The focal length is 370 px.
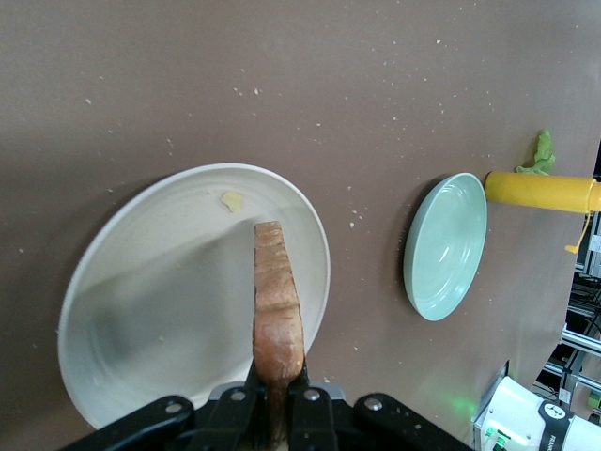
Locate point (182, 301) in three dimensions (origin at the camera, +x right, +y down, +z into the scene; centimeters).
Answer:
(-8.0, 4.7, 24.1)

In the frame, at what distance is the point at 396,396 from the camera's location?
0.510 m

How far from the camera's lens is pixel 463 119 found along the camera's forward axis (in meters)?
0.481

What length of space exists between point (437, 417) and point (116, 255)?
63.2 centimetres

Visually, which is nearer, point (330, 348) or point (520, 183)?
point (330, 348)

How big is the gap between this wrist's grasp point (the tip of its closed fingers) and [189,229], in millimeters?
115

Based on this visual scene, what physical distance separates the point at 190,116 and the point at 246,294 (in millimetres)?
132

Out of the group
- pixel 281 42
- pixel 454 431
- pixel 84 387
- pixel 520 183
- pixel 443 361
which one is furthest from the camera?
pixel 454 431

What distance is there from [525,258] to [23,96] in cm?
90.0

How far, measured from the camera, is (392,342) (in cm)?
47.1

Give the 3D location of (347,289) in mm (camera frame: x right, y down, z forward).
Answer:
(47, 63, 384)

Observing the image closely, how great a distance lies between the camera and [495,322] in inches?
29.43

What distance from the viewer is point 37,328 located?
198 mm

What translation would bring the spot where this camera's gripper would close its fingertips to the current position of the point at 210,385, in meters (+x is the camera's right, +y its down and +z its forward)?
(-0.059, 0.054, 0.106)

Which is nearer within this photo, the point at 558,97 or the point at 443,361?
the point at 443,361

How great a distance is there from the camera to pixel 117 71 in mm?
200

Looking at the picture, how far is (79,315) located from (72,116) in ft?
0.350

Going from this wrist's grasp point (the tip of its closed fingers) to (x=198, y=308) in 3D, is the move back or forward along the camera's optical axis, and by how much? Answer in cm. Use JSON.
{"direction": "forward", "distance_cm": 8.5}

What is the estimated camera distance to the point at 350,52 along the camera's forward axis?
317 millimetres

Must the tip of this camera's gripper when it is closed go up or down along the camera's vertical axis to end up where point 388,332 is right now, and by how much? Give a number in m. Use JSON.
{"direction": "down", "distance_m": 0.067}

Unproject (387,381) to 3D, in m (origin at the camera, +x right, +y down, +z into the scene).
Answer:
(0.111, 0.201, 0.482)

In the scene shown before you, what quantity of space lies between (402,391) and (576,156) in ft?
2.723

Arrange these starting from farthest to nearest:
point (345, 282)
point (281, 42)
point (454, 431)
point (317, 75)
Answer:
point (454, 431)
point (345, 282)
point (317, 75)
point (281, 42)

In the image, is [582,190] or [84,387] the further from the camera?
[582,190]

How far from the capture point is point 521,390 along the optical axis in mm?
819

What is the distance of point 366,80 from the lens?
0.338 meters

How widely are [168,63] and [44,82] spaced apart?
66 millimetres
